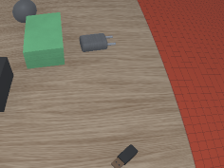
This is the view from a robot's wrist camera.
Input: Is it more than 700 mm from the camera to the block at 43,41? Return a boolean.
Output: false
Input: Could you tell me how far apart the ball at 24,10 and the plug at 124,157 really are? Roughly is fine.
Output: 318 mm
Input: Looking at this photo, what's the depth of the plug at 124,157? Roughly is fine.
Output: 264 mm
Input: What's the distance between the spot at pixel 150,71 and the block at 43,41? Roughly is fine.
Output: 181 mm
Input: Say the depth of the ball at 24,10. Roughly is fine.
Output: 385 mm
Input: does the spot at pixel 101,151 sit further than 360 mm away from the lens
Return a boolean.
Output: false
